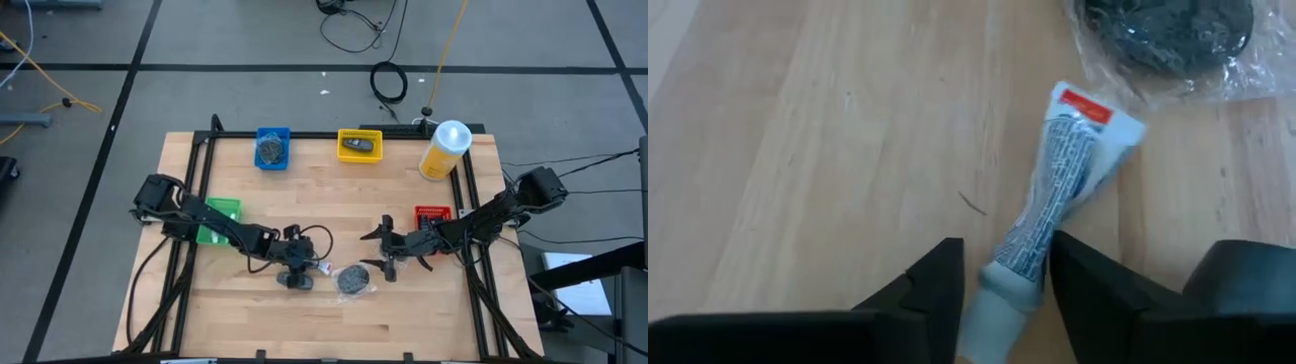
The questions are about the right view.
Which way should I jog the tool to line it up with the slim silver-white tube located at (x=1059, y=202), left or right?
Right
